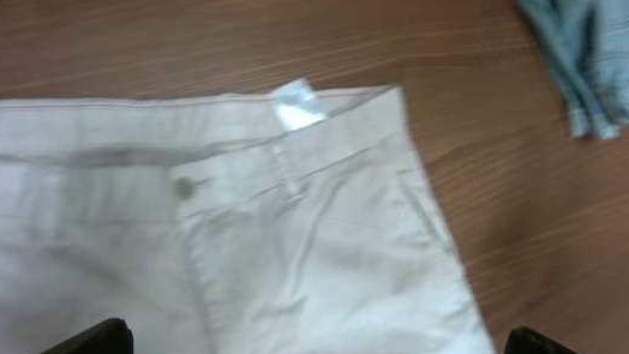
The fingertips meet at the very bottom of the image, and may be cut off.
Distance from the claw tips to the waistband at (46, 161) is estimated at 28.2 centimetres.
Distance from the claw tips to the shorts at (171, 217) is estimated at 24.8 centimetres.
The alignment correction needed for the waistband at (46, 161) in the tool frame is 20.1 centimetres left and 2.5 centimetres down.
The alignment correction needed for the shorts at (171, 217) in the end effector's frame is 12.0 centimetres left and 7.6 centimetres down.
